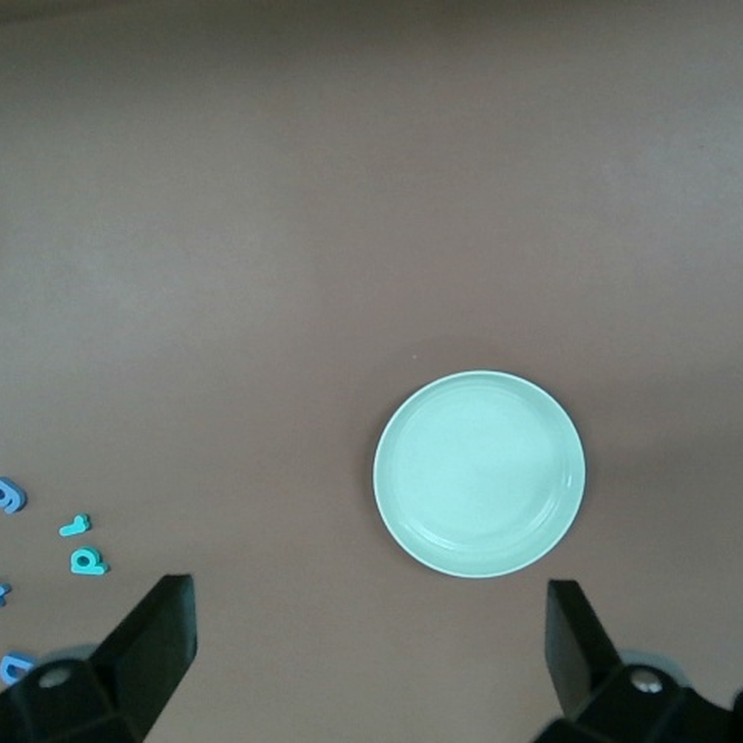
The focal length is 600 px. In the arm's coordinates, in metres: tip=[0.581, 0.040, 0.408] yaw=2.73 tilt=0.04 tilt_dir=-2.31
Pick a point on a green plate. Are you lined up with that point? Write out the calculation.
Green plate: pixel (479, 463)
Going straight down, the gripper lands at: (394, 404)
Gap right in the picture ≈ 0.080 m
Gap up in the picture ≈ -0.059 m
Picture right, in the arm's axes = (cos(yaw), sin(yaw)) = (cos(2.73), sin(2.73)) = (-0.916, 0.400)
Picture up, in the arm's axes = (-sin(yaw), cos(yaw)) = (-0.400, -0.916)
Move = gap right × picture right + gap up × picture up = 0.080 × (-0.916, 0.400) + (-0.059) × (-0.400, -0.916) = (-0.050, 0.086) m
Goal = tip + move = (0.581, 0.040) + (-0.050, 0.086) = (0.531, 0.126) m
Length of the move = √((-0.050)² + 0.086²) = 0.099 m
Lined up (within 0.02 m)? 0.099 ≥ 0.02, so no
